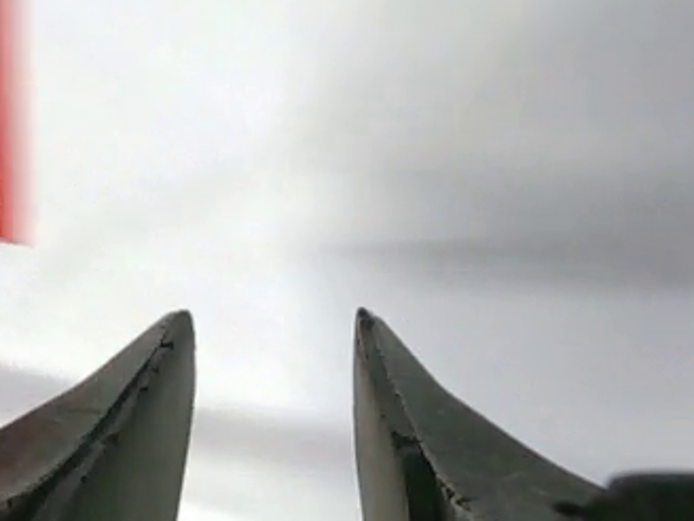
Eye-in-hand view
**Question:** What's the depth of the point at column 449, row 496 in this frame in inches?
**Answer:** About 2.8 in.

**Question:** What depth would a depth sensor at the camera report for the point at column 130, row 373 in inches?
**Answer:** Depth: 4.3 in.

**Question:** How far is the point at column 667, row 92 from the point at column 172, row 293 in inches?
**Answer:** Approximately 5.3 in.

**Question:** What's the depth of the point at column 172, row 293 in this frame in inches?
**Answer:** It's 8.7 in away.

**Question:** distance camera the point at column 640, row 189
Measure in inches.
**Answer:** About 8.1 in from the camera.

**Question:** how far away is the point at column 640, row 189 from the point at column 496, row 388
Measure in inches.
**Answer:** ~2.5 in

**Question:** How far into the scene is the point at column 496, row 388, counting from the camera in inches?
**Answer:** Roughly 8.8 in from the viewpoint.

